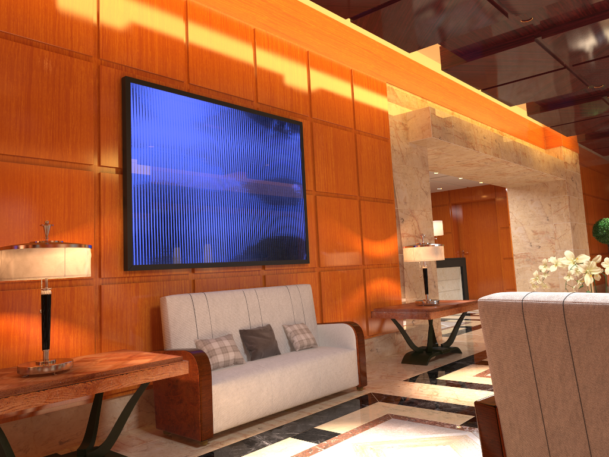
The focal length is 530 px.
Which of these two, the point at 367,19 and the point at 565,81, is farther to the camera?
the point at 565,81

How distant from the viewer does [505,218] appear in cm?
1380

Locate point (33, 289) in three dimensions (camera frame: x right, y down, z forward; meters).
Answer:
(-1.72, 0.52, 3.34)

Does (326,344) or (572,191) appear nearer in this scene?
(326,344)

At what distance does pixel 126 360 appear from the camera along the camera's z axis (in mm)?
3048

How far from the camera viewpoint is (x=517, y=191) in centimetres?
1233

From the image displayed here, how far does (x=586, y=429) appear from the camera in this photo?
1.56 meters

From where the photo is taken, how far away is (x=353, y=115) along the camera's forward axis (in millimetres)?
6296

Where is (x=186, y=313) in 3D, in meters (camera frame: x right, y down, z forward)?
(-0.86, 0.77, 3.85)

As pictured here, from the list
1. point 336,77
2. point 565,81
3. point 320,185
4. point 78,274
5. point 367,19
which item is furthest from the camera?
point 565,81

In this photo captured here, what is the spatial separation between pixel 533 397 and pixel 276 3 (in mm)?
4774

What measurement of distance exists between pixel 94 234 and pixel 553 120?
761 cm

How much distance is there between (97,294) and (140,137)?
3.92 feet

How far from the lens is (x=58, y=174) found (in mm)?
3543

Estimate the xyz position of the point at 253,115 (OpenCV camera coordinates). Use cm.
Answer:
(-48, -86, 492)

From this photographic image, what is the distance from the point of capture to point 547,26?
5.31 metres

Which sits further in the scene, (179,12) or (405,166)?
(405,166)

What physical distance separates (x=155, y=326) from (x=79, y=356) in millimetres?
713

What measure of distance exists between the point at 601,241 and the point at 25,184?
43.8 ft

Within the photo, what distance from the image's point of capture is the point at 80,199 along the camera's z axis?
3638mm

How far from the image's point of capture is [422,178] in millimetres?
7456

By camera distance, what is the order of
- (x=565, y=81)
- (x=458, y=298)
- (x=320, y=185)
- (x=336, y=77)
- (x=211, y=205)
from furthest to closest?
(x=458, y=298)
(x=565, y=81)
(x=336, y=77)
(x=320, y=185)
(x=211, y=205)

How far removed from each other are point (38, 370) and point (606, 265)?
308 centimetres
